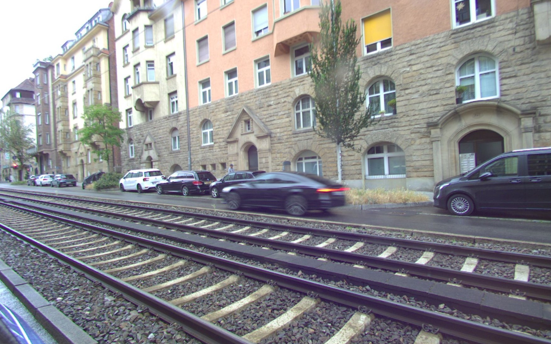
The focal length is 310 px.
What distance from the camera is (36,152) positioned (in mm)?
51617

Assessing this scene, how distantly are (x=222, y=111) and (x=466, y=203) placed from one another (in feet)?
58.2

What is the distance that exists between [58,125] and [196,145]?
107 feet

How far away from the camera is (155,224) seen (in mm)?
9066

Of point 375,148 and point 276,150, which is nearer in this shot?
point 375,148

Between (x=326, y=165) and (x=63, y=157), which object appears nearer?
(x=326, y=165)

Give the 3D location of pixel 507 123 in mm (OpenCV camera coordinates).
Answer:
(9147, -1859, 12585)

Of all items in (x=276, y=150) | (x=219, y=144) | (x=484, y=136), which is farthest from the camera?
(x=219, y=144)

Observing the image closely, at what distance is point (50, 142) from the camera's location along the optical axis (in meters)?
50.3

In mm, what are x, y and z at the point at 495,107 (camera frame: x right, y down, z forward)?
(8830, -2526, 12832)

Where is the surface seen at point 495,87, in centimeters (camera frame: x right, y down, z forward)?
(910, -343, 1321)

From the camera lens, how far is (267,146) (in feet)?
66.6

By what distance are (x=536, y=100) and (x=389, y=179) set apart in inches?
248

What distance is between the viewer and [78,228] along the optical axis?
8.82 meters

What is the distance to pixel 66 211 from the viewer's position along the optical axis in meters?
13.4

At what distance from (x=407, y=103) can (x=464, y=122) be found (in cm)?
254

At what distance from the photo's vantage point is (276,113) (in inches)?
787

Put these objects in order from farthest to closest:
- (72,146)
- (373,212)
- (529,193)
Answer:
(72,146) > (373,212) > (529,193)

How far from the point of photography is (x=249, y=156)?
2254cm

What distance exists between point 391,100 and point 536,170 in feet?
25.8

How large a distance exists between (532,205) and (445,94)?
6.85 metres

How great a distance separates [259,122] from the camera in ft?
68.0

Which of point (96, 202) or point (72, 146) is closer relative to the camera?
point (96, 202)
